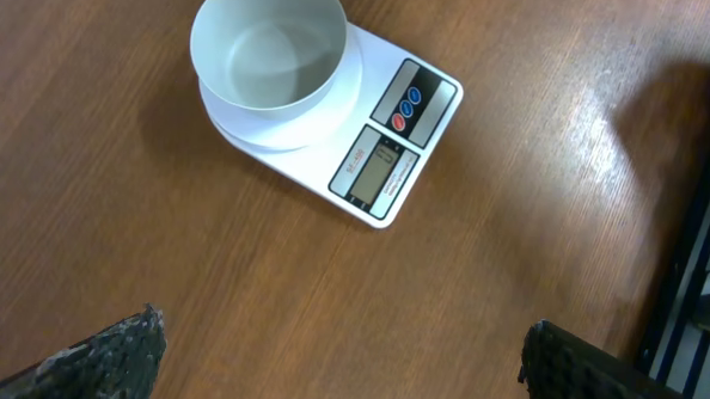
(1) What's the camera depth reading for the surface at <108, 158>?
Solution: 36.7 centimetres
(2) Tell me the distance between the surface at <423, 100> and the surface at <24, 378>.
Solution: 33.1 centimetres
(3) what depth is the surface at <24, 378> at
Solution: 6.2 centimetres
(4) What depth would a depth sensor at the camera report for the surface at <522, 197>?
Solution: 34.7 centimetres
